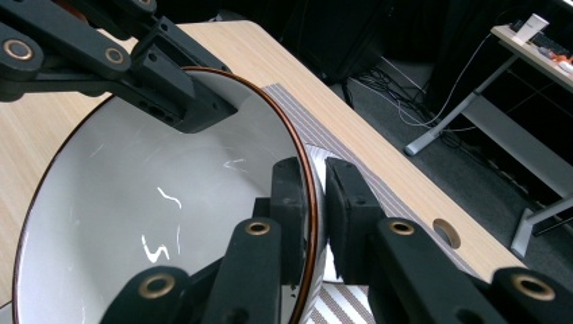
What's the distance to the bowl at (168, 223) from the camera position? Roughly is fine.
13 cm.

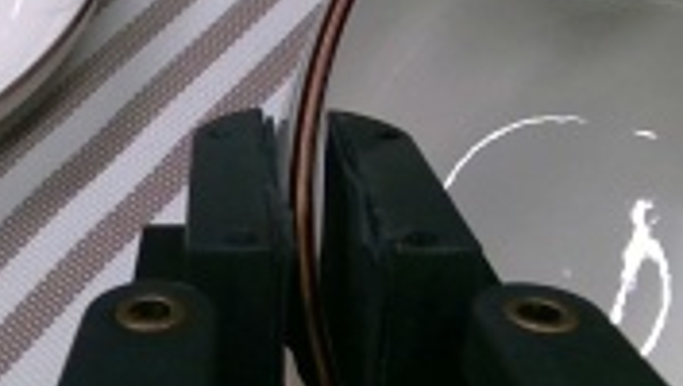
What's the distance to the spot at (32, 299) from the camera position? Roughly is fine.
22 cm.

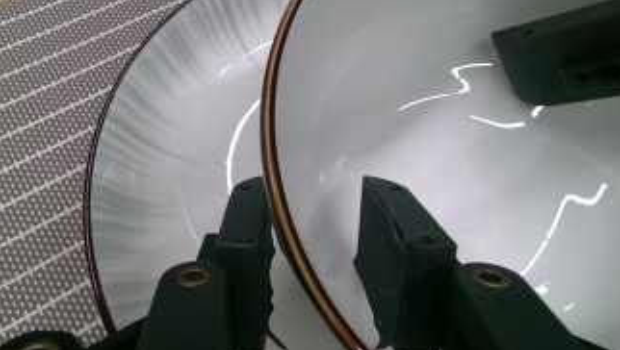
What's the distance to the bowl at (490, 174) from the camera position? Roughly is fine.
13 cm.

